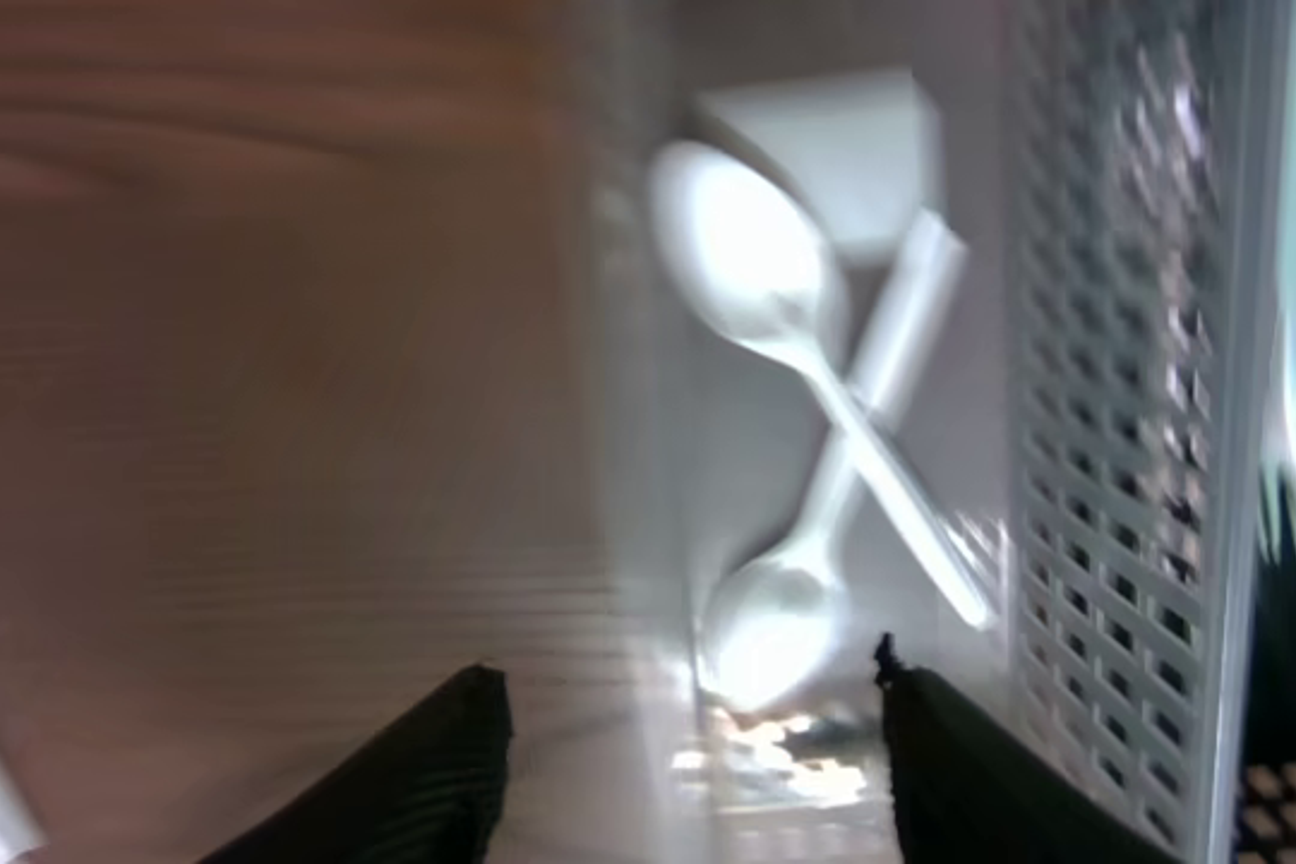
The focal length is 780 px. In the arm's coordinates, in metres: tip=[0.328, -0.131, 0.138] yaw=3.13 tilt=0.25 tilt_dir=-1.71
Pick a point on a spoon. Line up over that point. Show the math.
Spoon: pixel (742, 243)
Spot straight below the gripper: (669, 441)
Error right in the picture: about 0.020 m
Error up in the picture: about 0.059 m
Picture right, in the arm's axes = (cos(yaw), sin(yaw)) = (cos(3.13), sin(3.13)) = (-1.000, 0.012)
Picture up, in the arm's axes = (-sin(yaw), cos(yaw)) = (-0.012, -1.000)
Move = error right * picture right + error up * picture up = 0.020 * (-1.000, 0.012) + 0.059 * (-0.012, -1.000) = (-0.021, -0.059) m
New position = tip + move = (0.328, -0.131) + (-0.021, -0.059) = (0.307, -0.190) m
Length of the move = sqrt((-0.021)^2 + (-0.059)^2) = 0.063 m
Lined up before the move (within 0.02 m)? 0.063 >= 0.02, so no
